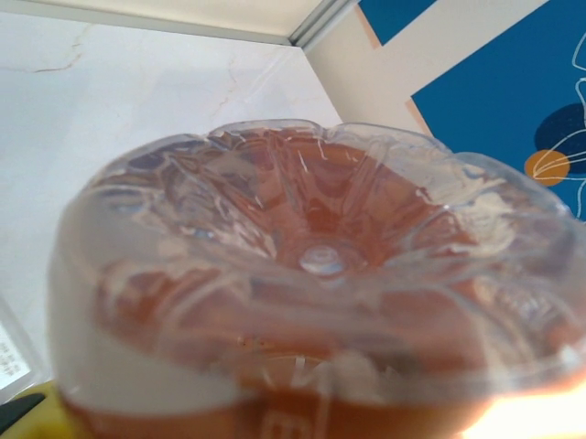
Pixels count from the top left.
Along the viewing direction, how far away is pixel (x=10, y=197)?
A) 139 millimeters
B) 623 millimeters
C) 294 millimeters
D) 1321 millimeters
C) 294 millimeters
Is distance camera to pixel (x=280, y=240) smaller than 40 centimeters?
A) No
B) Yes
B) Yes
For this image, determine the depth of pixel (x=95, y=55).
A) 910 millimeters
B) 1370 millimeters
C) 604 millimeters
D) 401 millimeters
D) 401 millimeters
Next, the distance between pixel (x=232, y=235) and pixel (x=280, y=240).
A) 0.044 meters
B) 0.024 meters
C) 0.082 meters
B) 0.024 meters
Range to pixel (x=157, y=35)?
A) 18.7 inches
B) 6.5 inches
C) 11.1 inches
A) 18.7 inches
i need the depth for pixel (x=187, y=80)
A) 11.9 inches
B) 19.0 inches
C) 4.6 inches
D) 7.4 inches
B) 19.0 inches
